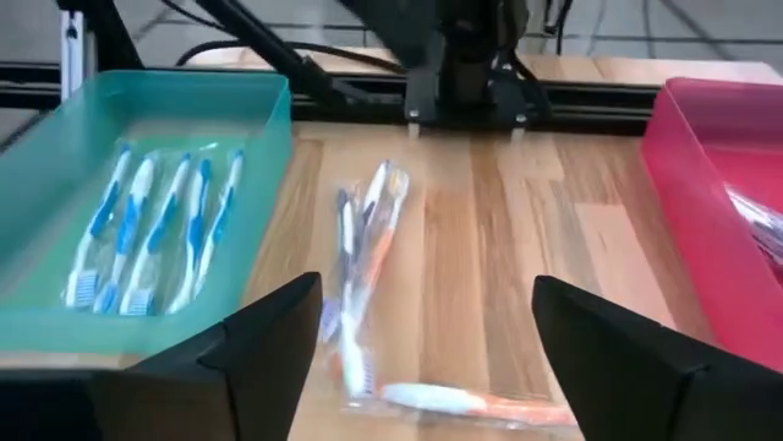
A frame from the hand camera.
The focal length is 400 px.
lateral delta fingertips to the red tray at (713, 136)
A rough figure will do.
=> 31 centimetres right
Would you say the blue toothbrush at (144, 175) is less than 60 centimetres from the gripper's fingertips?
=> yep
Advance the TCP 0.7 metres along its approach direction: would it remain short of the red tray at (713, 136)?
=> nope
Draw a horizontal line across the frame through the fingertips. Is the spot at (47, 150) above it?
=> yep
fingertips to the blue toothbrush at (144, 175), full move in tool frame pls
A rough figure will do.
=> 23 centimetres left, 3 centimetres down and 25 centimetres forward
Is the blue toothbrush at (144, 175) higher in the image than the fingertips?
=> yep
